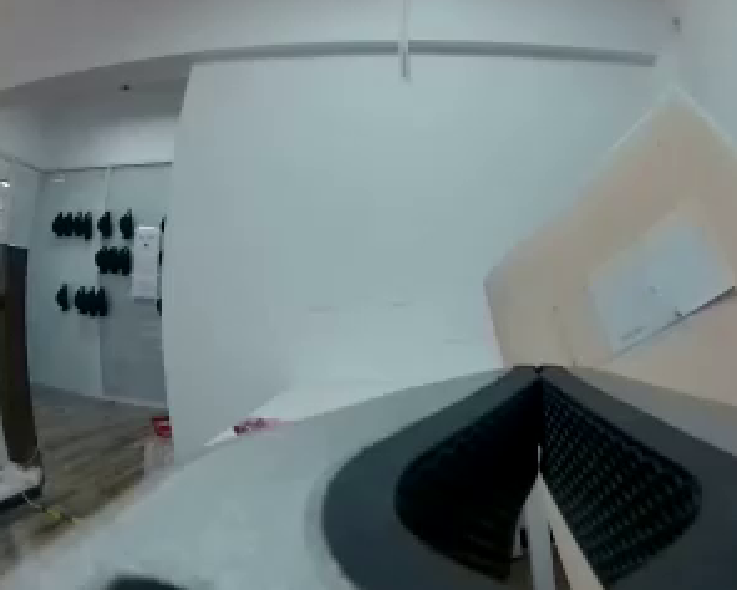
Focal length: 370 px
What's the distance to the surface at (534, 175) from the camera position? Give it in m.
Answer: About 1.39 m
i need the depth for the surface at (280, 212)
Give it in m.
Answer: About 1.61 m
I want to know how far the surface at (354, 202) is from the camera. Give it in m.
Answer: About 1.54 m
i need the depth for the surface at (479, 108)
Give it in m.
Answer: About 1.44 m
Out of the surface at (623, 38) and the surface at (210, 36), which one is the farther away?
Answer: The surface at (210, 36)
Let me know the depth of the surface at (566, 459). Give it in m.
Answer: About 0.09 m
